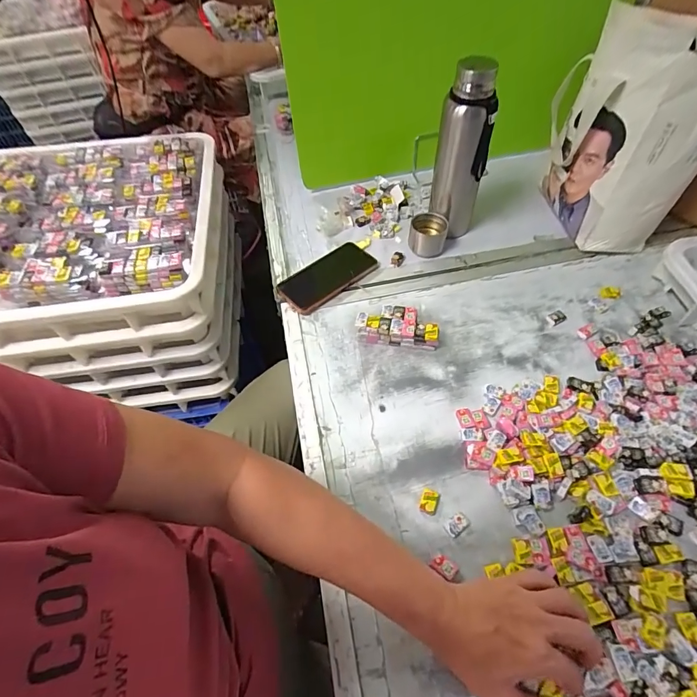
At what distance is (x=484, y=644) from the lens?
34.2 centimetres

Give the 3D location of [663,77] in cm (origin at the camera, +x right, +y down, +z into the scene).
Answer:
(39.2, -33.7, 51.1)

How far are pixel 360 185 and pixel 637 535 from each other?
0.699 metres

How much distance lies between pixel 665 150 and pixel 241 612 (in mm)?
754

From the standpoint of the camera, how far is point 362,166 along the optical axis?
2.749 feet

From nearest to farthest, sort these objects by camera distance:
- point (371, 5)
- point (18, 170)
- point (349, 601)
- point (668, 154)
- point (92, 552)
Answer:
point (92, 552) → point (371, 5) → point (349, 601) → point (668, 154) → point (18, 170)

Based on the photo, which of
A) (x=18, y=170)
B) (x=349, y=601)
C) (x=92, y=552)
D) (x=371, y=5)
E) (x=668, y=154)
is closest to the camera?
(x=92, y=552)

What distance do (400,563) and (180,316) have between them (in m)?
0.469

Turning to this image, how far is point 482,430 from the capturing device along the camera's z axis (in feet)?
1.694

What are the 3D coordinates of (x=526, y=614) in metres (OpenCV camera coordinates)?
(0.154, 0.231, 0.356)

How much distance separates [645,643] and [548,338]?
36.3cm

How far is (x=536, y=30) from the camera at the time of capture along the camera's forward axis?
0.594 meters

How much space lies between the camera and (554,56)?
665 millimetres

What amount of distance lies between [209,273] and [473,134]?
0.445 m

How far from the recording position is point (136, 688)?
0.208 meters

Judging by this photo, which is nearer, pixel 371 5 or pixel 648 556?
pixel 371 5

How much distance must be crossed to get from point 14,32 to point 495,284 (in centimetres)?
148.7

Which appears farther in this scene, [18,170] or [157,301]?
[18,170]

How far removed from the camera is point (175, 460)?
29.8cm

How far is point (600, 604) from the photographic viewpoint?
0.403m

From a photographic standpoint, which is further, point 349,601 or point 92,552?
point 349,601

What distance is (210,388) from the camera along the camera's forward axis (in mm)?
770

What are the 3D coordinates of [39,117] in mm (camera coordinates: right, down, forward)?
(-943, -705, 1254)
